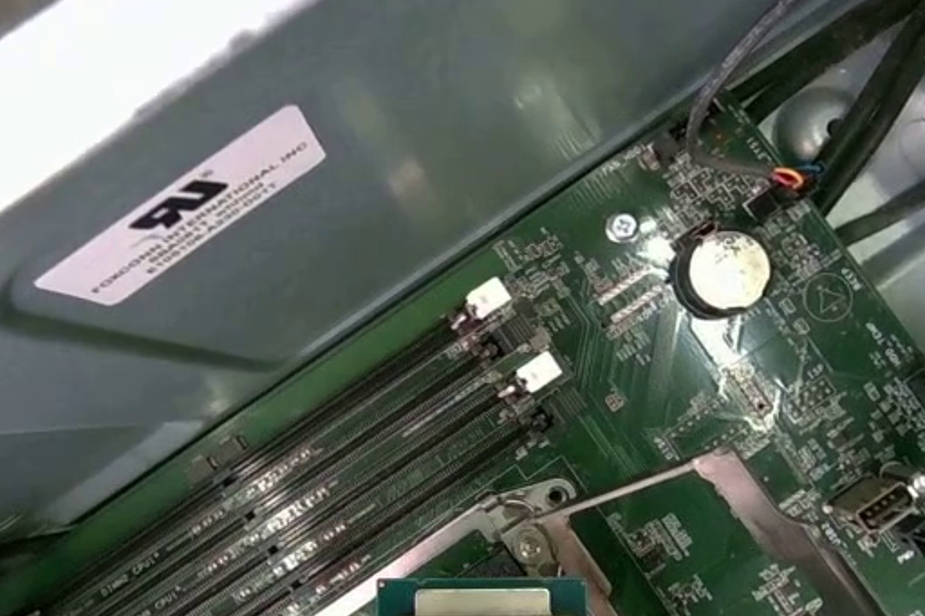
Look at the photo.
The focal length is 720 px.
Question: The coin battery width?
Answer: approx. 2.4 centimeters

